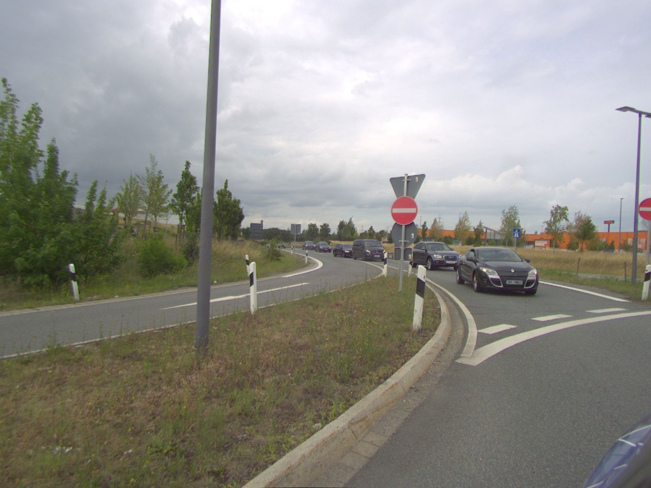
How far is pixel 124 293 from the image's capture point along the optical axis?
41.7ft

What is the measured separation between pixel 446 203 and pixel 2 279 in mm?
13834

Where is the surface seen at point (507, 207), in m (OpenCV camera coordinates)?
(23.97, -4.66, 54.58)

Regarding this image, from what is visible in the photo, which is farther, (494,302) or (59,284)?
(59,284)

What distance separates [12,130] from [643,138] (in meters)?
25.4

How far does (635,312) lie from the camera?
31.1 feet

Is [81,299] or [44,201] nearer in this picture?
[81,299]

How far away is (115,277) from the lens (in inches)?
547

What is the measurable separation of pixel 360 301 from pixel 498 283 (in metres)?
5.83

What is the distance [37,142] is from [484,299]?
17709mm

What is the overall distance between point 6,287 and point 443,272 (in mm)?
18313

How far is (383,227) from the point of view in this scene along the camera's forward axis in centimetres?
1093

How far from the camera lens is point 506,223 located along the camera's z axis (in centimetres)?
5480

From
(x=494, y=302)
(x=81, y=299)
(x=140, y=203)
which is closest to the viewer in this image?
(x=494, y=302)

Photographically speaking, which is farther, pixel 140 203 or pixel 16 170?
pixel 140 203

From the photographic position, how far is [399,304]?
826 cm

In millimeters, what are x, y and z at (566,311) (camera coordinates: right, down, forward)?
(5327, 1440, 9206)

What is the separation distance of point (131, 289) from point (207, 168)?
10.8m

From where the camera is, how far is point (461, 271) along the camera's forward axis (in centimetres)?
1570

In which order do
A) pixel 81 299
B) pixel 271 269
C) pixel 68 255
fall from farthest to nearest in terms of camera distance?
1. pixel 271 269
2. pixel 68 255
3. pixel 81 299

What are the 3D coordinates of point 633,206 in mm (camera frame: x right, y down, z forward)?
(10203, -1189, 13886)

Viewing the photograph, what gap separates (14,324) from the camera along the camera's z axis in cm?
748

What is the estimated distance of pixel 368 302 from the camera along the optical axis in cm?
808
